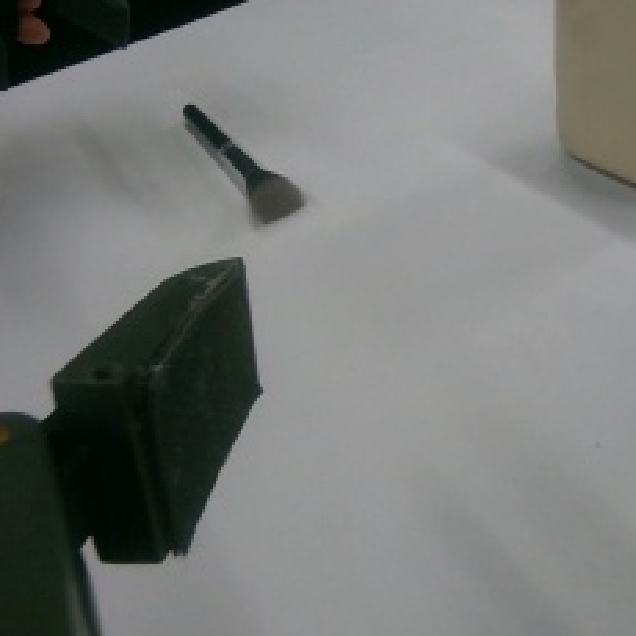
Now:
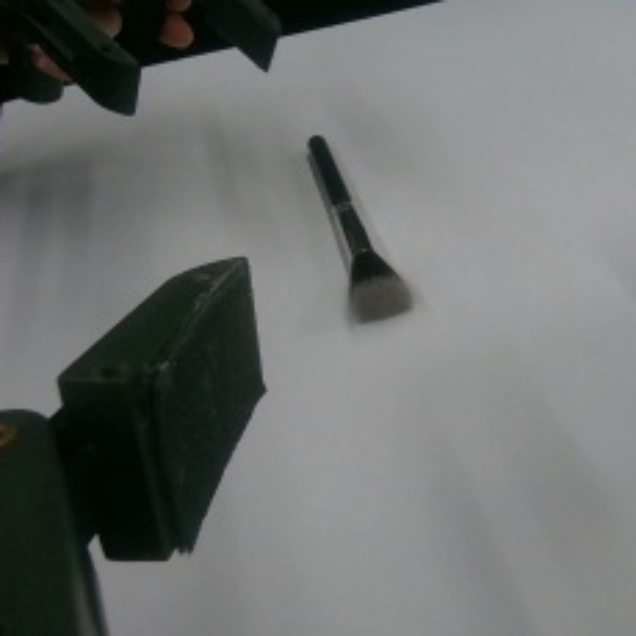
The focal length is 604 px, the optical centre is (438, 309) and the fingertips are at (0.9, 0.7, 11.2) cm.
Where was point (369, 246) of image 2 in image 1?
[254, 165]
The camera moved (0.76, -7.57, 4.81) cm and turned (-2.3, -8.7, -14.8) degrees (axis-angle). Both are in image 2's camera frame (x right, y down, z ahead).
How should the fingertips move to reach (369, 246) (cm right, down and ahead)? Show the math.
Match in image 1: (254, 165)
Lens distortion: small
Without the rotation = (254, 165) rotated by (2.3, 8.7, 14.8) degrees = (393, 114)
Parallax in y = 114 - 246 = -132 px
Pixels from centre = 114 - 309 = -195 px
Depth = (focal length × move down - pixels from centre × move ahead) / parallax = (604 × (-7.57) - (-195) × 4.81) / (-132) = (-4572.28 - (-937.95)) / (-132) = -3634.33 / (-132) = 27.5 cm
Right of the camera = (x - centre x) × depth / focal length = (369 - 438) × 27.5 / 604 = -3.1 cm
Down from the camera = (y - centre y) × depth / focal length = (246 - 309) × 27.5 / 604 = -2.9 cm
From the fingertips = (right, down, depth) - fingertips = (-3.1, -2.9, 27.5) - (0.9, 0.7, 11.2) = (-4.0, -3.6, 16.3) cm
If I closed now, would that point be between the fingertips? no
